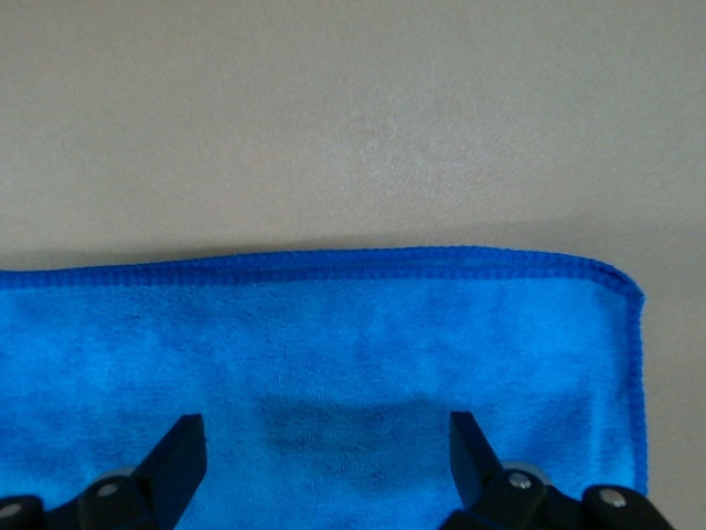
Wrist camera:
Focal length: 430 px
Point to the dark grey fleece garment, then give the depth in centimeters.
I can't find the dark grey fleece garment in this picture.
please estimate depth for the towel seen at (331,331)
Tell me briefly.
In this image, the depth of the towel seen at (331,331) is roughly 15.4 cm.
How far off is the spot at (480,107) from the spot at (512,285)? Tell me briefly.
Between the spot at (512,285) and the spot at (480,107), the distance is 6.3 cm.
